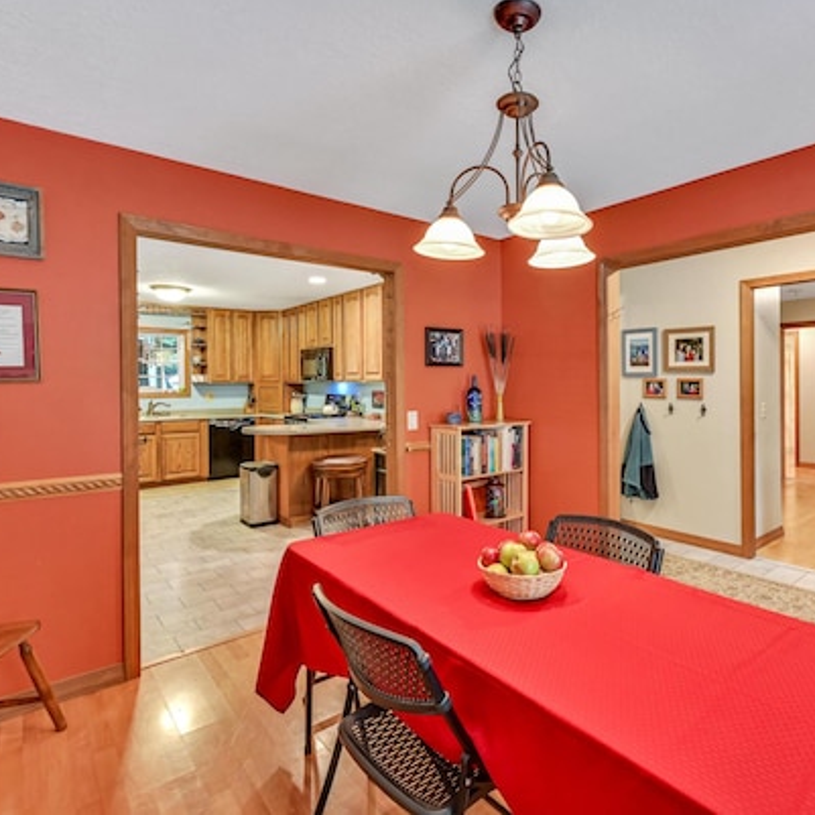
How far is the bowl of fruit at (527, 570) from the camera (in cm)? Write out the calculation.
Edge pixels: (476, 565), (566, 565)
Actual size ≈ 25.1 cm
Size in the image = 566 - 476 = 90 px
Focal length ≈ 540 px
Depth = focal length × actual size / size in the image = 540 × 25.1 / 90 = 150.6 cm
